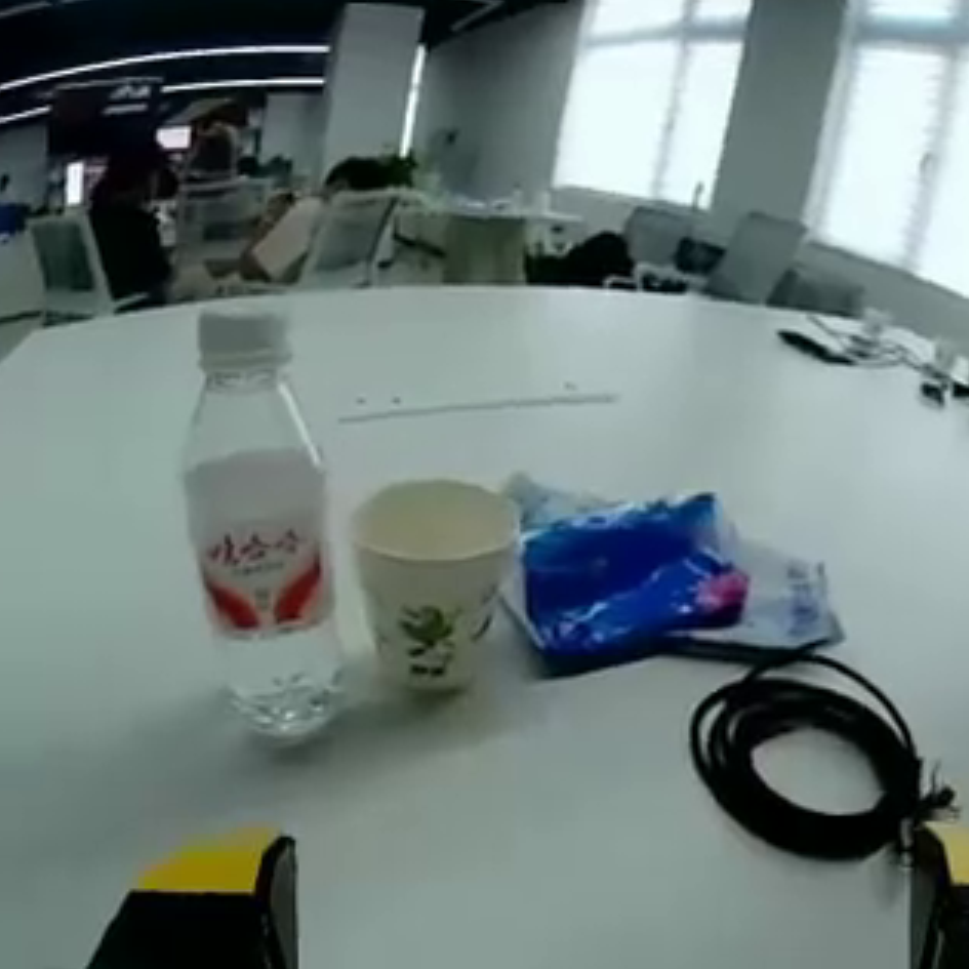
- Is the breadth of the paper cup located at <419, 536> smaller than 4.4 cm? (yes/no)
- No.
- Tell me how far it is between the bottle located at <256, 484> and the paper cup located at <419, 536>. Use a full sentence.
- The Euclidean distance from the bottle located at <256, 484> to the paper cup located at <419, 536> measures 10.2 cm.
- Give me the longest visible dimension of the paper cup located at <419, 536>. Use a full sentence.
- In real life, the paper cup located at <419, 536> is about 9.5 cm long.
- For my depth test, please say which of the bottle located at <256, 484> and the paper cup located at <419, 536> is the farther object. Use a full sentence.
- From the camera's viewpoint, the farther of the bottle located at <256, 484> and the paper cup located at <419, 536> is the paper cup.
